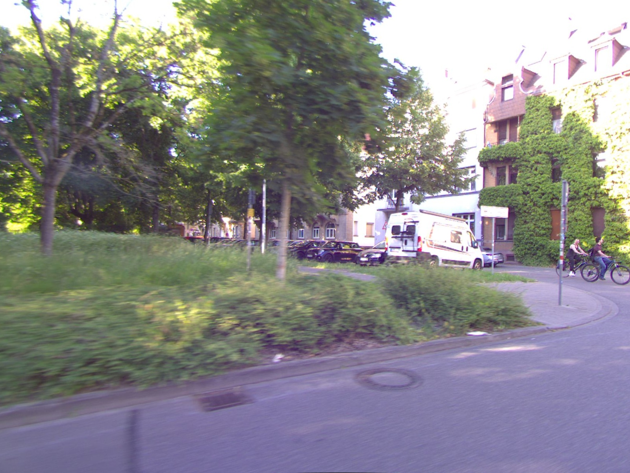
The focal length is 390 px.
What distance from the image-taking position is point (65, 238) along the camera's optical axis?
13.7 metres

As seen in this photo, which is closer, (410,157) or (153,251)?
(153,251)

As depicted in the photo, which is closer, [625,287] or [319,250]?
[625,287]

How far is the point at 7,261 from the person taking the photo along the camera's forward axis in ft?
29.6

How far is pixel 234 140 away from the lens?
5885 millimetres

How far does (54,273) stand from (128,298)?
5.82 metres

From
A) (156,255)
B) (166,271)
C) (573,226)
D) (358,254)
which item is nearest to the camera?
(166,271)

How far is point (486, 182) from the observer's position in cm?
2936

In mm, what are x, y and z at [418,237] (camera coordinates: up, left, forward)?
(-40, -4220, 15555)

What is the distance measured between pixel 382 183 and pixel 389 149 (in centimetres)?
1597

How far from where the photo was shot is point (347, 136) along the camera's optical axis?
483 cm

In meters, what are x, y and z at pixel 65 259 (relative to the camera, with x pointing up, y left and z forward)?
(-0.50, 5.70, 9.35)

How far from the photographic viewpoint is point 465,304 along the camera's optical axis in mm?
6267

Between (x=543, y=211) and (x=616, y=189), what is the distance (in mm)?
4502

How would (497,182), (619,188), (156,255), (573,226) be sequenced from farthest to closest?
(497,182) → (573,226) → (619,188) → (156,255)

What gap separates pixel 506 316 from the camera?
6575mm

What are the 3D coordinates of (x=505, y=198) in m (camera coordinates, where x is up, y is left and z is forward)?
(2.65, -13.66, 26.82)

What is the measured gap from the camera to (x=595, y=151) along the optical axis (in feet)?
77.1

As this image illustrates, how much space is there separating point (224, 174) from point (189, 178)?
13626mm

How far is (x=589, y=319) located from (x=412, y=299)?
149 inches

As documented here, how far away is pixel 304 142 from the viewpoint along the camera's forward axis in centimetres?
699

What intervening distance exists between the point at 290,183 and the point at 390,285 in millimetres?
3111

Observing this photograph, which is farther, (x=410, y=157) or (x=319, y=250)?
(x=319, y=250)
